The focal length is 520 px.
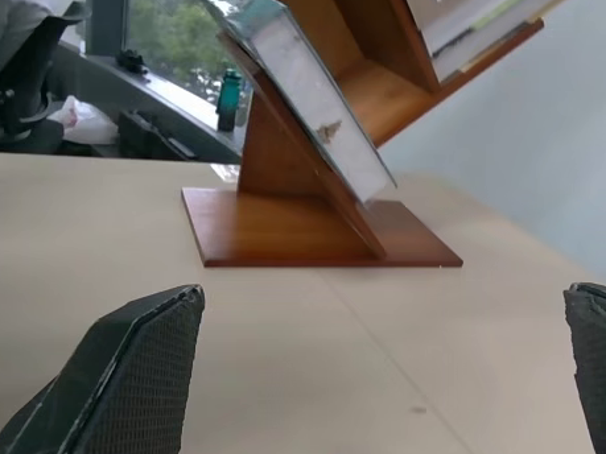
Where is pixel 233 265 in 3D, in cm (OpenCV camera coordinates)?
(-6.3, 3.6, 47.3)

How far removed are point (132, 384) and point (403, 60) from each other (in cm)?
47.8

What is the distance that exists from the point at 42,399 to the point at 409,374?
1.143 ft

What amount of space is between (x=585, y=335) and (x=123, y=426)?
77 millimetres

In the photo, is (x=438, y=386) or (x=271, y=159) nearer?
(x=438, y=386)

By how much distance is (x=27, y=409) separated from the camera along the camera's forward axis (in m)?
0.064

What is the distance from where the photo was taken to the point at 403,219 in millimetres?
629

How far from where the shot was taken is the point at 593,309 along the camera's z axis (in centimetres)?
8.7

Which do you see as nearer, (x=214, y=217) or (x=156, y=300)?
(x=156, y=300)

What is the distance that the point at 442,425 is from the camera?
0.341 m

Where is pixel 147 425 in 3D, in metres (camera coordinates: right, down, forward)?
(-0.022, 0.029, 0.074)

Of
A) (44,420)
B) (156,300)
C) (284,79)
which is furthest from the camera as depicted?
(284,79)

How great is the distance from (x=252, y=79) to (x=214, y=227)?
0.151 m

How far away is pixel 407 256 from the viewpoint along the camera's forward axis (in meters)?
0.542

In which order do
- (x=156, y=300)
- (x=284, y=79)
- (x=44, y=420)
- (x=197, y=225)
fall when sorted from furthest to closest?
(x=197, y=225)
(x=284, y=79)
(x=156, y=300)
(x=44, y=420)

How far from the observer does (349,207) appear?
1.667ft

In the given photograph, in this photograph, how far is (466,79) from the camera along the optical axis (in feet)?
1.578

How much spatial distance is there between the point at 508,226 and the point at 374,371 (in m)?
0.432

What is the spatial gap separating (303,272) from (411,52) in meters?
0.223

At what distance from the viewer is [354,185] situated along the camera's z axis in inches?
15.97

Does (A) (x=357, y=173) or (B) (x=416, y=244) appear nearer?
(A) (x=357, y=173)

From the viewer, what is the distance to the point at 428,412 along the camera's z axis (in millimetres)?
349

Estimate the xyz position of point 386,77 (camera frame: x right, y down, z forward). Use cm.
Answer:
(8.7, -15.6, 54.4)
